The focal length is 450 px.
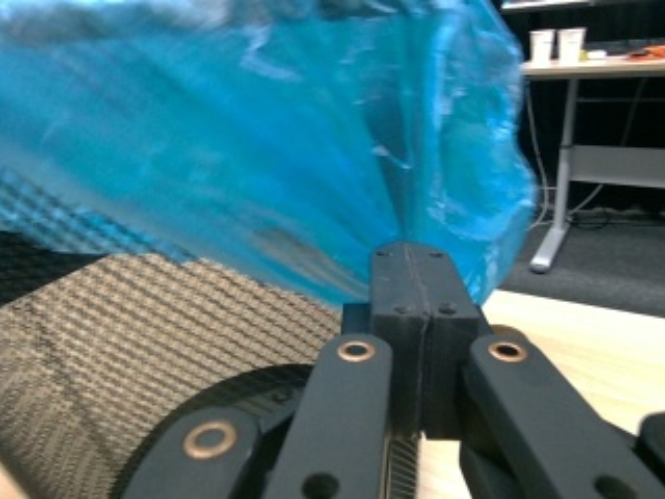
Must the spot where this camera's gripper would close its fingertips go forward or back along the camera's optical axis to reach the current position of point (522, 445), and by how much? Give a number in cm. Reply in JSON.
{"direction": "back", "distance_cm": 5.1}

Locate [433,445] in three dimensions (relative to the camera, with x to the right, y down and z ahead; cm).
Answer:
(7.0, 13.6, 30.6)

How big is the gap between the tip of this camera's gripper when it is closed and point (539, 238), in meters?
1.954

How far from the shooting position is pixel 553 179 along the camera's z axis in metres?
1.974

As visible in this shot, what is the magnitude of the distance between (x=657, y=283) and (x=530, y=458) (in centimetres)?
180.3

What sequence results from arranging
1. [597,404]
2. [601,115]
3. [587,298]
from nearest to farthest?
[597,404] → [587,298] → [601,115]

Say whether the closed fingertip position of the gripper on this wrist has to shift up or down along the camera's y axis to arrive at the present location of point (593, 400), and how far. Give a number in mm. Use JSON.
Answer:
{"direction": "down", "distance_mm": 104}

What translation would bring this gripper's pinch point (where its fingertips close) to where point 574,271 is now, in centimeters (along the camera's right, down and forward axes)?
(88.8, 7.3, 150.7)

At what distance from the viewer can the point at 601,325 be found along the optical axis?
1.287 ft

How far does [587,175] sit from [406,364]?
6.491 feet

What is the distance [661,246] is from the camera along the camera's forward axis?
169.9 centimetres

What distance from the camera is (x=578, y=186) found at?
189.3cm

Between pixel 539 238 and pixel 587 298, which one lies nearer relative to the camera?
pixel 587 298

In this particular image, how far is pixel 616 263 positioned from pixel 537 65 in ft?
2.652

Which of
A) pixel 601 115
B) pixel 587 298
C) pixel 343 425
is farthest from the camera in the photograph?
pixel 601 115

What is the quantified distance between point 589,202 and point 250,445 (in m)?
2.310

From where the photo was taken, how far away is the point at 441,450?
30.1 centimetres

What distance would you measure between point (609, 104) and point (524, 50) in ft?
1.441

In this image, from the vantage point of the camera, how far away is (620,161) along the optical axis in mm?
1666

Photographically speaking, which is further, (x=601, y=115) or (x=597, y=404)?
(x=601, y=115)

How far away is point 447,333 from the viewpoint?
8.2 cm

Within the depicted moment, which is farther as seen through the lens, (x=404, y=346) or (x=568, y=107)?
(x=568, y=107)

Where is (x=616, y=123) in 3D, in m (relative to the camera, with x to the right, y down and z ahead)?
(1.117, -0.496, 1.688)

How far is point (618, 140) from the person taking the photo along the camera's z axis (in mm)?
1705

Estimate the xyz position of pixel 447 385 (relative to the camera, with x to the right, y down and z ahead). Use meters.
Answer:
(0.022, 0.026, 0.085)

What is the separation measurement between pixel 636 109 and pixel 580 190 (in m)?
0.388

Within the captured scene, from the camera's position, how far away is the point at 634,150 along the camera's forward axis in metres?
1.626
